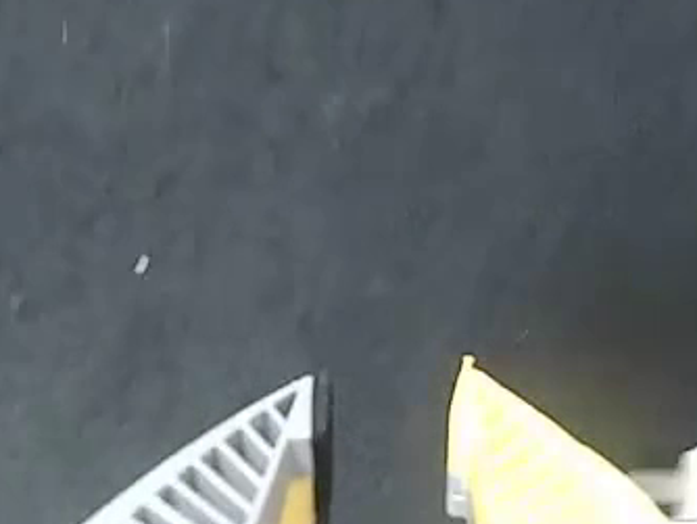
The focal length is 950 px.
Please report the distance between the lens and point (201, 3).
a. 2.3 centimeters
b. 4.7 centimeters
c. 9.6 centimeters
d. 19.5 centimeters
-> d
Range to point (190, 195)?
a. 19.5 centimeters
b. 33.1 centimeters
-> a
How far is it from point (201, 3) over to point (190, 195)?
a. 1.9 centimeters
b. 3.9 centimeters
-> b
